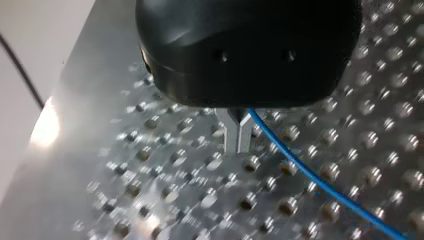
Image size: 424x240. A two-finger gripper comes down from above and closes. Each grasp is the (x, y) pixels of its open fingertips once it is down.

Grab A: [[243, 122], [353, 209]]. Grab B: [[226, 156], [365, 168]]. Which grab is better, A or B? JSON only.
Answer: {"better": "A", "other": "slips"}

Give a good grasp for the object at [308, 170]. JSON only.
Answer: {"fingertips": [[251, 121], [367, 222]]}

